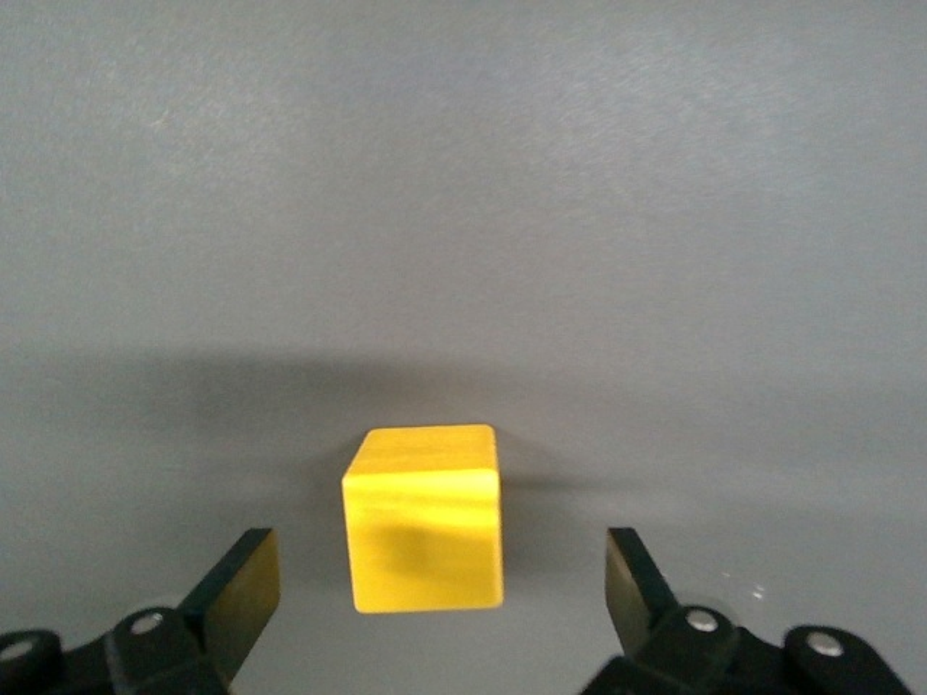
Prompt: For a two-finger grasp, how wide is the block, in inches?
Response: Around 1.9 inches, I'd say.

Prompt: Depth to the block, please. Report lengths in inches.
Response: Roughly 6.9 inches from the viewpoint.

